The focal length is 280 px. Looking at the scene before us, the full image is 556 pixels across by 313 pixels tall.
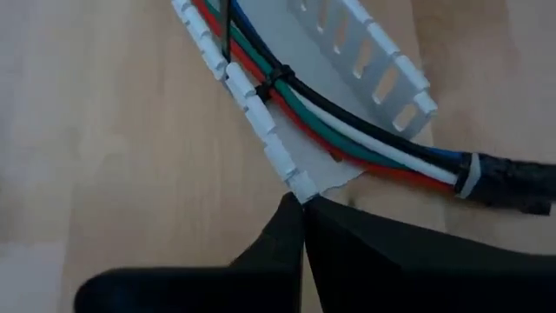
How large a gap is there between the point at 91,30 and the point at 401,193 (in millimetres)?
179

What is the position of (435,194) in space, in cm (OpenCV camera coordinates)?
(6.7, 1.5, 12.0)

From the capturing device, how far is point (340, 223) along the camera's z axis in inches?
2.65

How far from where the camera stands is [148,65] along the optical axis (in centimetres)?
14.3

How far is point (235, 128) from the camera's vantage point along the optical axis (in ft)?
0.44

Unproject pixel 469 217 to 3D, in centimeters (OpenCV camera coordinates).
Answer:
(8.0, 2.5, 11.7)

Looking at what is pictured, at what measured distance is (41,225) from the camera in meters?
0.13

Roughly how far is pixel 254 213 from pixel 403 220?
0.06 metres

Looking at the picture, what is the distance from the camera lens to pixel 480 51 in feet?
0.41

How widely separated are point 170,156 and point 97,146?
0.04 metres

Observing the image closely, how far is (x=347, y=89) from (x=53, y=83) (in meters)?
0.15

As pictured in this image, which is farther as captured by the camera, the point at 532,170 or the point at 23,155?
the point at 23,155

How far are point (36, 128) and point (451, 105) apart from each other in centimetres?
20.2

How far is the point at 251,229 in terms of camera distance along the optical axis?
0.12m

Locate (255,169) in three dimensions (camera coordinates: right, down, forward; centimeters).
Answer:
(-1.1, 0.5, 12.9)

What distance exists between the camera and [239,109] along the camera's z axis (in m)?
0.14

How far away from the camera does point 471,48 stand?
12.6 centimetres

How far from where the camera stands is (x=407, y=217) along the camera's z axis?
11.9 centimetres

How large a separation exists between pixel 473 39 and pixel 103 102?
0.18 metres

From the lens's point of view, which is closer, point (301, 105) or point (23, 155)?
point (301, 105)

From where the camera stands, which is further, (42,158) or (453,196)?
(42,158)
